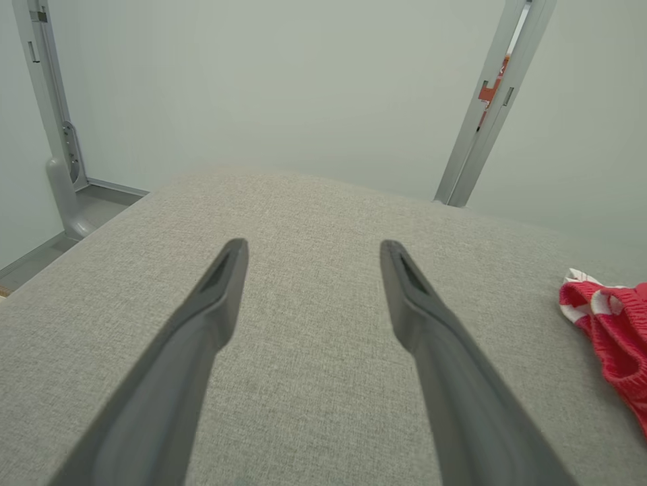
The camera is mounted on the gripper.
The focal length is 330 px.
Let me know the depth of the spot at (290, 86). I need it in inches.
27.5 in.
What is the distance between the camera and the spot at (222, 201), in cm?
38.0 cm.
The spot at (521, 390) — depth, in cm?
23.2 cm.
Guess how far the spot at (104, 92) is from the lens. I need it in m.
0.773 m.
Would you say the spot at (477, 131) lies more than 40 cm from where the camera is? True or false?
True.
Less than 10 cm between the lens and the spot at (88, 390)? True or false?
False.
